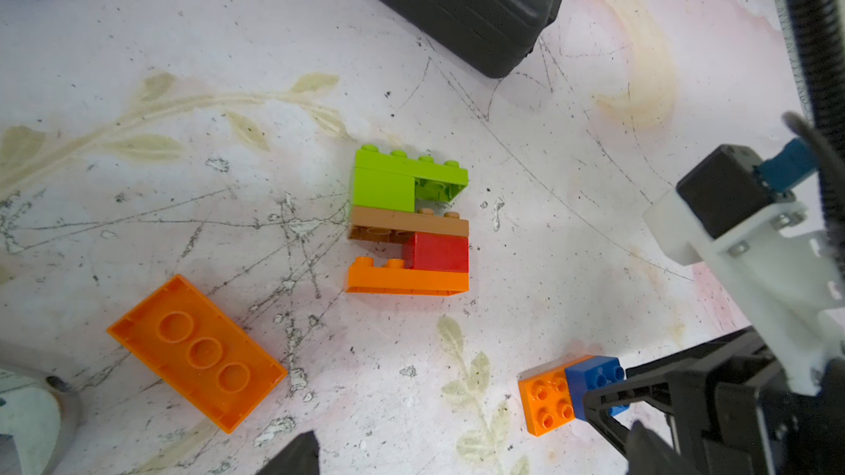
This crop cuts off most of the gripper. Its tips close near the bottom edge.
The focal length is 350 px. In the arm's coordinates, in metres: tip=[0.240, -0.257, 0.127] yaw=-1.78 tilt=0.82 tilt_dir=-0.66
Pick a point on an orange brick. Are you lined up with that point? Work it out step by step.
Orange brick: pixel (174, 331)
Going straight down, the gripper lands at: (389, 399)
Offset right in the image: about -0.098 m
Offset up in the image: about 0.033 m
Image right, in the arm's axes = (cos(yaw), sin(yaw)) = (cos(-1.78), sin(-1.78)) = (-0.208, -0.978)
Image up, in the arm's axes = (-sin(yaw), cos(yaw)) = (0.978, -0.208)
Move = offset right * image right + offset up * image up = -0.098 * (-0.208, -0.978) + 0.033 * (0.978, -0.208) = (0.053, 0.089) m
Goal = tip + move = (0.240, -0.257) + (0.053, 0.089) = (0.293, -0.168) m
Distance to move = sqrt(0.053^2 + 0.089^2) = 0.104 m
Lined up (within 0.02 m)? 0.104 >= 0.02, so no
